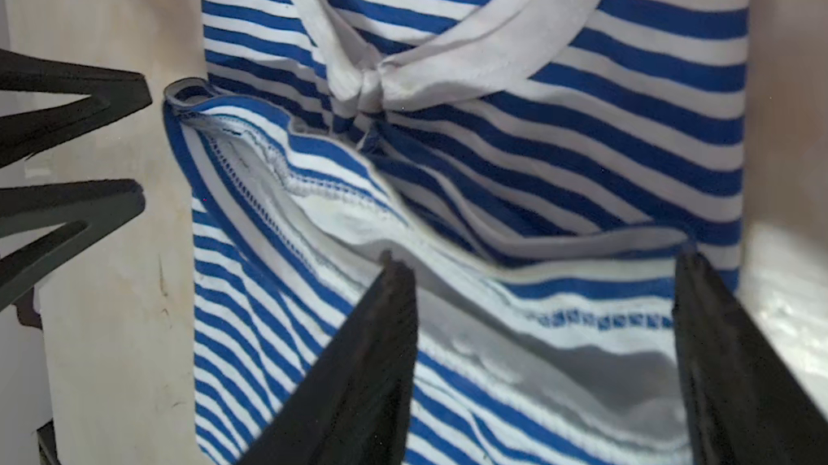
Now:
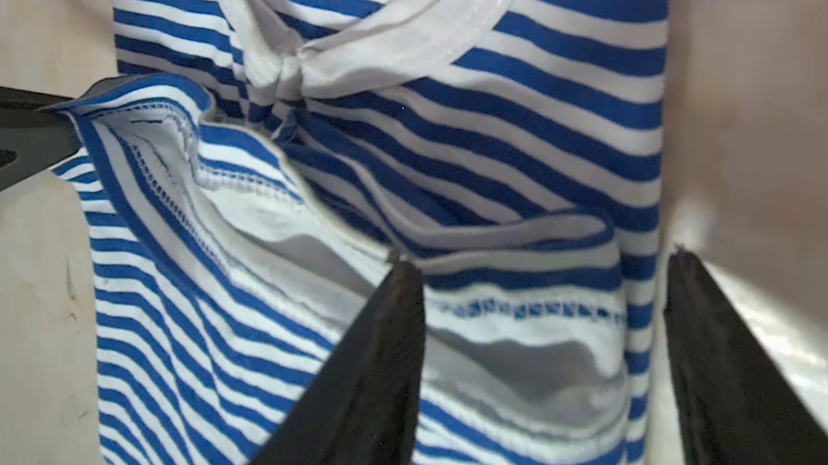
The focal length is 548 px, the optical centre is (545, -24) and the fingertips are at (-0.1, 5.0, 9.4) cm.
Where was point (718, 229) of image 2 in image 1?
[805, 244]
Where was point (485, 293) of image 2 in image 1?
[570, 303]
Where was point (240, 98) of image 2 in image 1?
[323, 110]
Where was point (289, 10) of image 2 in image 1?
[367, 26]
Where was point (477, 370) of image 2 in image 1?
[560, 376]
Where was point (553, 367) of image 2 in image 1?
[637, 377]
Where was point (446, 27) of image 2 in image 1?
[522, 43]
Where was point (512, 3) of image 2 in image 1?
[589, 20]
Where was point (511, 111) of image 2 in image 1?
[588, 125]
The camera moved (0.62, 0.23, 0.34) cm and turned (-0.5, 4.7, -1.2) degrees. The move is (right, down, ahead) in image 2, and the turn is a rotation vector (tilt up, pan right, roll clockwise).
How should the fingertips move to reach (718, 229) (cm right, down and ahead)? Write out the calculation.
In image 1: (805, 244)
Lens distortion: small
With the camera's turn undone = (805, 244) rotated by (0.5, -4.7, 1.2) degrees = (746, 234)
Shift in x = 746 - 718 = 28 px
Pixels from centre = 746 - 545 = 201 px
Depth = (focal length * move right - pixels from centre * move ahead) / shift = (548 * 0.62 - 201 * 0.34) / 28 = (339.76 - 68.34) / 28 = 271.42 / 28 = 9.7 cm
Right of the camera: about 3.1 cm
Down from the camera: about 4.2 cm
From the fingertips = (right, down, depth) - fingertips = (3.1, 4.2, 9.7) - (-0.1, 5.0, 9.4) = (3.2, -0.8, 0.3) cm
Between the fingers? maybe
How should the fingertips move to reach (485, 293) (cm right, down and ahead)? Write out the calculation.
In image 1: (570, 303)
Lens distortion: small
With the camera's turn undone = (570, 303) rotated by (0.5, -4.7, 1.2) degrees = (518, 297)
Shift in x = 518 - 485 = 33 px
Pixels from centre = 518 - 545 = -27 px
Depth = (focal length * move right - pixels from centre * move ahead) / shift = (548 * 0.62 - (-27) * 0.34) / 33 = (339.76 - (-9.18)) / 33 = 348.94 / 33 = 10.6 cm
Right of the camera: about -1.2 cm
Down from the camera: about 5.8 cm
From the fingertips = (right, down, depth) - fingertips = (-1.2, 5.8, 10.6) - (-0.1, 5.0, 9.4) = (-1.1, 0.8, 1.2) cm
Between the fingers? maybe
